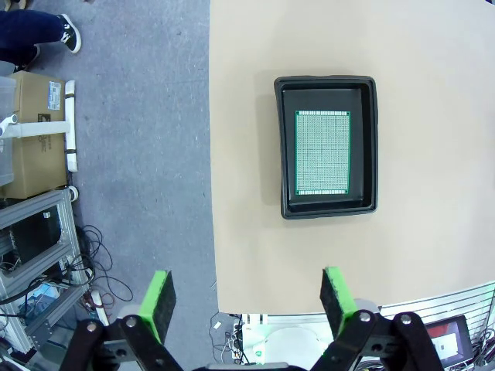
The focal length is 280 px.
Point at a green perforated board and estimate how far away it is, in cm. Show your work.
Pixel: (322, 131)
Endpoints: (323, 111), (323, 194)
Size in the image = 194 - 111 = 83 px
Physical size ~ 11.9 cm
Depth = focal length * physical size / size in the image = 280 * 11.9 / 83 = 40.1 cm
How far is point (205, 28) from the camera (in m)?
1.145
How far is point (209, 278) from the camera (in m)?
1.424
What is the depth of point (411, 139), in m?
0.375
